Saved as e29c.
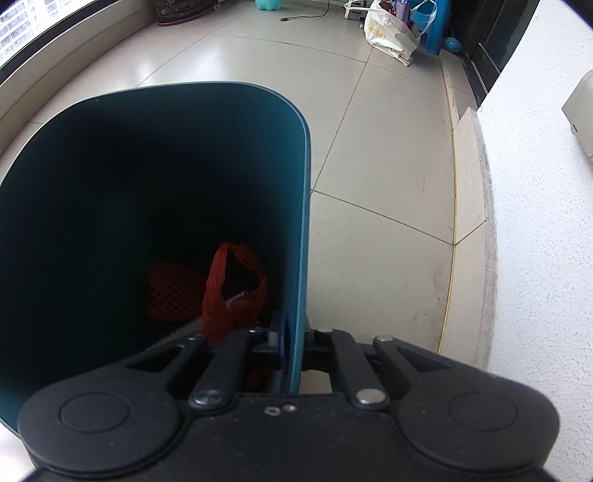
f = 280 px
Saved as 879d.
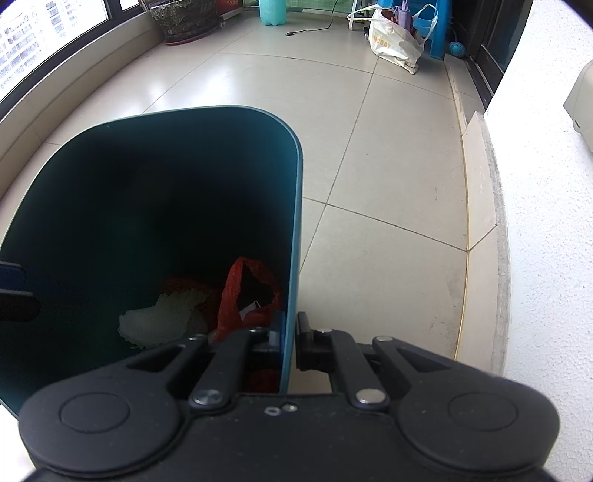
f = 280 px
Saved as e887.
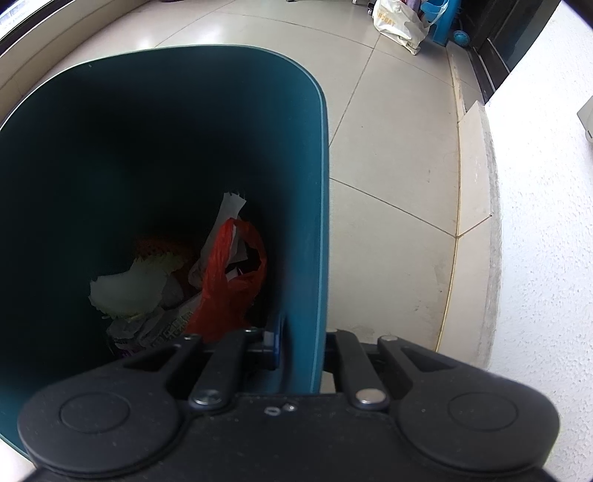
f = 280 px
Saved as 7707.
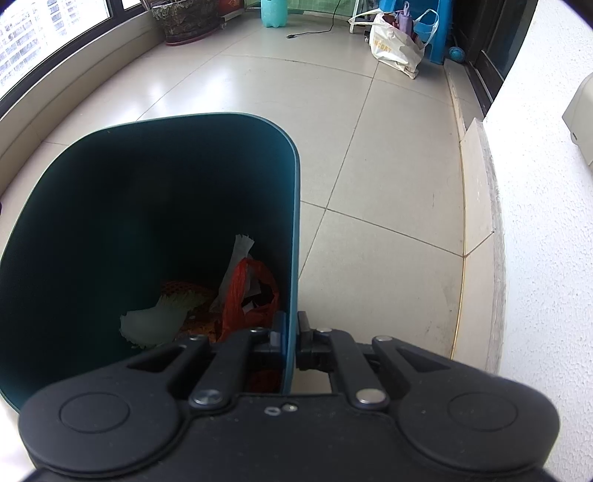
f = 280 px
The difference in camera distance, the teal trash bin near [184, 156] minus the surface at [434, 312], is -21.0cm.
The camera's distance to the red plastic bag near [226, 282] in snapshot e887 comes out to 23.5cm.
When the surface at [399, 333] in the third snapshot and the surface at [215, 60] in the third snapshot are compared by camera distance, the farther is the surface at [399, 333] in the third snapshot.
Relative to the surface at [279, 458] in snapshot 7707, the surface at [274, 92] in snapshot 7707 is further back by 61.1cm.
